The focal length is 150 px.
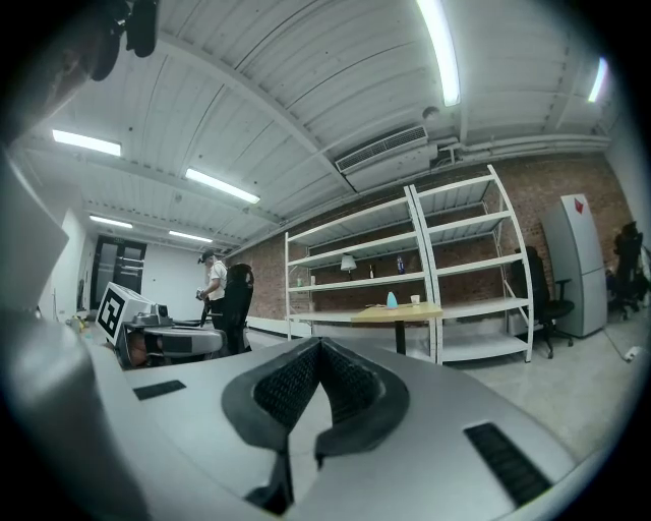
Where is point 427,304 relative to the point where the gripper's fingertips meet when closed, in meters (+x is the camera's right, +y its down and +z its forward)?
(0.866, 0.306, 0.981)

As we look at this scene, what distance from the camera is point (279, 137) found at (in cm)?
162.2

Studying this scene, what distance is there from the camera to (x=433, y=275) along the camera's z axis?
125.5 centimetres

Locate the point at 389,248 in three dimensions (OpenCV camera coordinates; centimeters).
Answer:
(88.9, -16.0, 195.3)

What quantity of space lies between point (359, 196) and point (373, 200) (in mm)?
261

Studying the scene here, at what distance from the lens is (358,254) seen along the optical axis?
7.087 feet

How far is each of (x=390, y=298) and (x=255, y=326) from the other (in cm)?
379.5

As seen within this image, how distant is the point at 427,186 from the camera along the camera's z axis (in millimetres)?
1922

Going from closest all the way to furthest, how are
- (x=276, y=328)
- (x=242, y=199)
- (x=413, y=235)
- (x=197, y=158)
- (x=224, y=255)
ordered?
(x=413, y=235) → (x=197, y=158) → (x=242, y=199) → (x=276, y=328) → (x=224, y=255)

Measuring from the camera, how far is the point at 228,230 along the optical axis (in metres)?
3.992

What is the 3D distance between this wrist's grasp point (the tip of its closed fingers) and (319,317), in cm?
195.7

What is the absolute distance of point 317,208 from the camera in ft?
9.488

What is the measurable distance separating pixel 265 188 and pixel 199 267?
4246 mm

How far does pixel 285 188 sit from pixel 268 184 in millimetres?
326

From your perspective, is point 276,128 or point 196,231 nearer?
point 276,128

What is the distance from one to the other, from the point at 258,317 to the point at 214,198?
2973 millimetres

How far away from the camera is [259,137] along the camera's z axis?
157.2 cm

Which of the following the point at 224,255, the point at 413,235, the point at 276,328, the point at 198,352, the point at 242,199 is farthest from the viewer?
the point at 224,255

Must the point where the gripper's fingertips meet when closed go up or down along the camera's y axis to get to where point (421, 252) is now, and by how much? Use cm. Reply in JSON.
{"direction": "up", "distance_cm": 13.1}

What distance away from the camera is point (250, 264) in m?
4.269

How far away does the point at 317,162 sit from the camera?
83.23 inches

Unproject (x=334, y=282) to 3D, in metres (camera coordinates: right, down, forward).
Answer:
(0.200, 0.368, 2.599)

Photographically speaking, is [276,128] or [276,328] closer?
[276,128]

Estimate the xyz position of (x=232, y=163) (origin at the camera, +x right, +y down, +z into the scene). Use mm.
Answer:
(-1334, -1449, 1870)

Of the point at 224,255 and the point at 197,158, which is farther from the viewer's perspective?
the point at 224,255

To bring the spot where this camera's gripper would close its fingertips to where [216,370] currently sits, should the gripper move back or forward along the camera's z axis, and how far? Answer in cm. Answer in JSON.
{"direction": "back", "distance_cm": 5.2}

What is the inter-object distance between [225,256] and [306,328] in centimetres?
435.3
